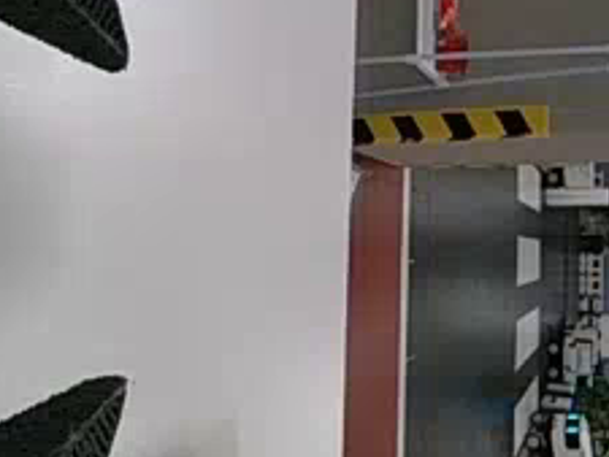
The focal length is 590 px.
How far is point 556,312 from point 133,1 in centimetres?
1039.3

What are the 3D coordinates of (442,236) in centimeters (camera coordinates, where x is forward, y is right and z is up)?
(374.9, 90.1, -5.2)

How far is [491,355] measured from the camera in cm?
511.2

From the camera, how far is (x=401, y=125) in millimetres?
2113

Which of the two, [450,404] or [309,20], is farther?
[450,404]

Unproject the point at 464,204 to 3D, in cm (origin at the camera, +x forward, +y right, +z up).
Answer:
(420.0, 117.1, 17.9)

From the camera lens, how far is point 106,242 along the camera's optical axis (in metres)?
0.261

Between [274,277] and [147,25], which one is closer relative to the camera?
[147,25]

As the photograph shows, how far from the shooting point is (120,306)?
0.269 meters

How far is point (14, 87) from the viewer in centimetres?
22.5

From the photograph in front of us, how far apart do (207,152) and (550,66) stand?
70.50 inches

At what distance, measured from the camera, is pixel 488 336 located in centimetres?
495.9

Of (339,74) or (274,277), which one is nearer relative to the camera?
(274,277)

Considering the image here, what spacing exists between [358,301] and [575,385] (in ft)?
23.714

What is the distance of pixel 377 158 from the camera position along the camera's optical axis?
101.65 inches

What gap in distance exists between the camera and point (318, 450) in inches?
17.22

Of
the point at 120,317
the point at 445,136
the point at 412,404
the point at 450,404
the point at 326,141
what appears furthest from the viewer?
the point at 450,404

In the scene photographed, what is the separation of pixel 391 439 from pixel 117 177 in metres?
3.014

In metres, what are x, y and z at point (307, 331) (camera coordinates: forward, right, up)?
(0.419, 0.003, -0.073)

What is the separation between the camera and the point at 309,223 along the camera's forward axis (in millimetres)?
418

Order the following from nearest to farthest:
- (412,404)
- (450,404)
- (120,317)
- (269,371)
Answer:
(120,317), (269,371), (412,404), (450,404)

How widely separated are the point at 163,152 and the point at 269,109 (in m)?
0.099

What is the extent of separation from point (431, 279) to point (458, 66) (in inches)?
77.61
